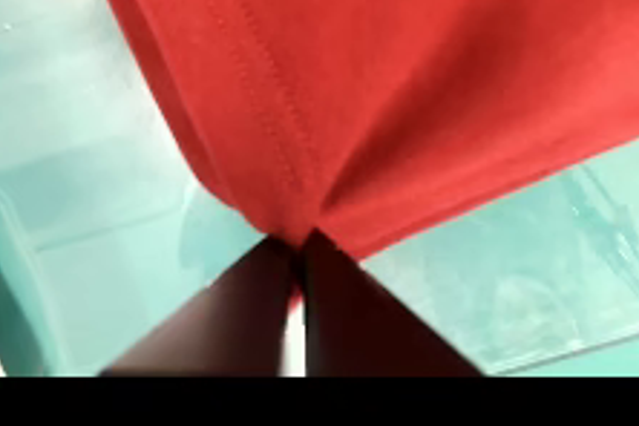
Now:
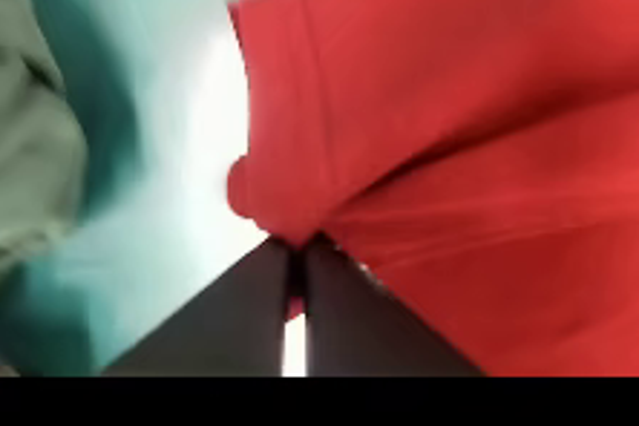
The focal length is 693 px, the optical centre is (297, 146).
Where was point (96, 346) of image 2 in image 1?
out of view
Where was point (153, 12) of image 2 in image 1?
out of view
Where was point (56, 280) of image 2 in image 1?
out of view
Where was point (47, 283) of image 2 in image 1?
out of view
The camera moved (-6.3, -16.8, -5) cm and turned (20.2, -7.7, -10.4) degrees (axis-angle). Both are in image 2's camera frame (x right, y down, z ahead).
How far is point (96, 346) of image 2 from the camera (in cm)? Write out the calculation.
Same point in image 1: out of view, so can't triangulate
Depth ≈ 25.9 cm
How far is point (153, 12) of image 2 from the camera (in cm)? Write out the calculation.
Same point in image 1: out of view, so can't triangulate
Depth ≈ 24.5 cm
